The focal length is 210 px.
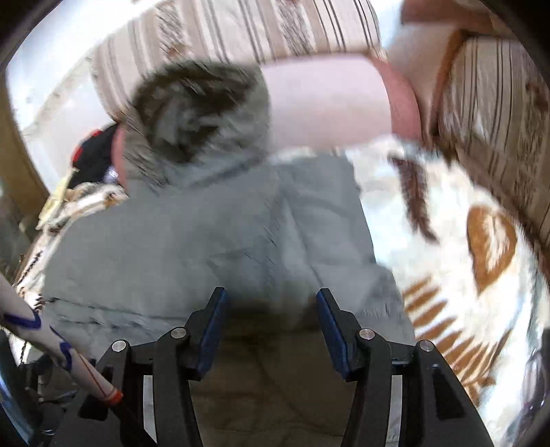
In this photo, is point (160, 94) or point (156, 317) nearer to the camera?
point (156, 317)

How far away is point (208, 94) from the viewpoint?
0.285 meters

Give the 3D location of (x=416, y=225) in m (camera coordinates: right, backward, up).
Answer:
(0.168, -0.204, 0.014)

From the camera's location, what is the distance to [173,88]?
26.3 cm

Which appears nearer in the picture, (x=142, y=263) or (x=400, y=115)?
(x=142, y=263)

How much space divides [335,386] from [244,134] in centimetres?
33.1

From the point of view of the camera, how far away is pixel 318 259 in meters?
0.149

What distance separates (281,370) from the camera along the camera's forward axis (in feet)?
0.392

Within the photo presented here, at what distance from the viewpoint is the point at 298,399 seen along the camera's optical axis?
103 mm

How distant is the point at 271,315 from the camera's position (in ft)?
0.444

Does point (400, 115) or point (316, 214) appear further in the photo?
point (400, 115)

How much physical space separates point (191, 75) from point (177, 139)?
125mm

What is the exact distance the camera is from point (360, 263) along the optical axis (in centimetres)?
14.4

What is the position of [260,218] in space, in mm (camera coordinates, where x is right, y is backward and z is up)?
(-9, -161, 14)

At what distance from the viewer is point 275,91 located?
13.56 inches

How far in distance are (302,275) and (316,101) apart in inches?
14.06

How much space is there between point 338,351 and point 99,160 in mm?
802
